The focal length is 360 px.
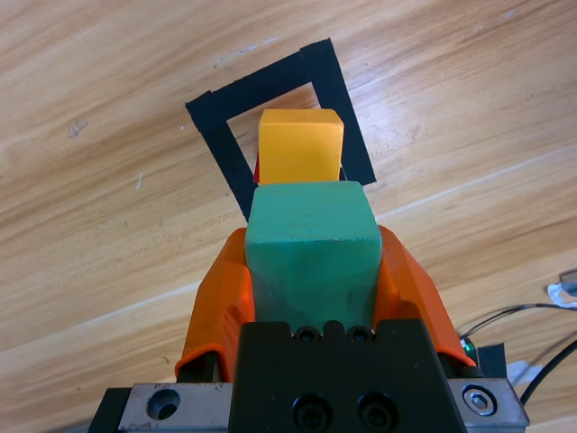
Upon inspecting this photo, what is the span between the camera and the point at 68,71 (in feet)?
0.74

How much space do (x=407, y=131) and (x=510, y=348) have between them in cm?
24.5

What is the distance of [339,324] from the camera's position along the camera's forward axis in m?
0.08

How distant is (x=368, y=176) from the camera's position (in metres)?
0.26

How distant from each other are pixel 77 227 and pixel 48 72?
11.3cm

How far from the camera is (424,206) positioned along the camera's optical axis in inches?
10.60

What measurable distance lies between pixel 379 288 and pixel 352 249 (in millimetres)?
18

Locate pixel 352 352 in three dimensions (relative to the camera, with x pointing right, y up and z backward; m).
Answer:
(0.013, -0.028, -0.074)

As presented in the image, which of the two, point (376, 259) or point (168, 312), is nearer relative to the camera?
point (376, 259)

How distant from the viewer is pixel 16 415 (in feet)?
1.23

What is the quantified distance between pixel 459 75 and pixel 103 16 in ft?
0.74

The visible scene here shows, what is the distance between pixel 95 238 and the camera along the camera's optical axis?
0.920 ft

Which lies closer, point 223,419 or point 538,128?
point 223,419

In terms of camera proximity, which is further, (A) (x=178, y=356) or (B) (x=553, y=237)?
(A) (x=178, y=356)

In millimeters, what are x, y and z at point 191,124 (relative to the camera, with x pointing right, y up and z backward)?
(-65, 64, -241)

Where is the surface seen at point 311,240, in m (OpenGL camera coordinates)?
(0.007, -0.006, -0.107)

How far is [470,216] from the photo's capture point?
0.27m

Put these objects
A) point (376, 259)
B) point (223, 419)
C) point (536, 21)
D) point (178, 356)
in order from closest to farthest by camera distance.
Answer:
point (223, 419) → point (376, 259) → point (536, 21) → point (178, 356)

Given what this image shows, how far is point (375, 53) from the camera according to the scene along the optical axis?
0.22 meters

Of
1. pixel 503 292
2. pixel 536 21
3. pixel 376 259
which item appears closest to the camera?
pixel 376 259

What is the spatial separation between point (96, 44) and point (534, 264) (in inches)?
14.36

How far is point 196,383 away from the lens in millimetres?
81

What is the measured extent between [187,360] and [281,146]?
108 millimetres
